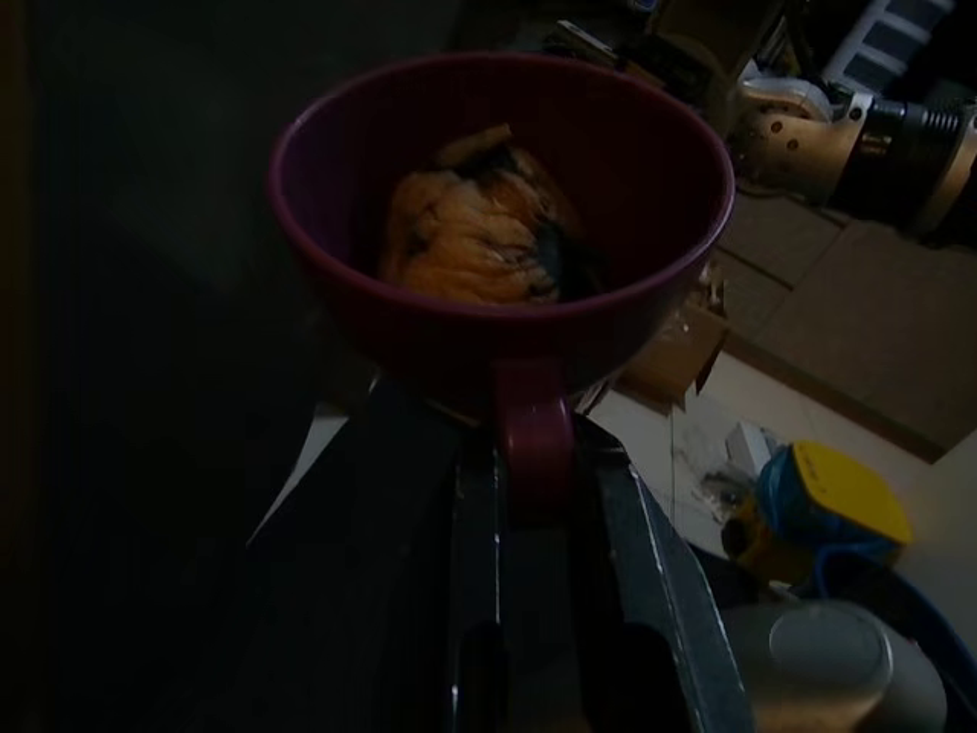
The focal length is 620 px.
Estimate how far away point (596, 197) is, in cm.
16.3
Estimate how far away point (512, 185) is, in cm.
16.6
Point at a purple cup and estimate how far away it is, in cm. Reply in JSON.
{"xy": [504, 339], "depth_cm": 10.2}
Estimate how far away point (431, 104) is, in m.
0.16
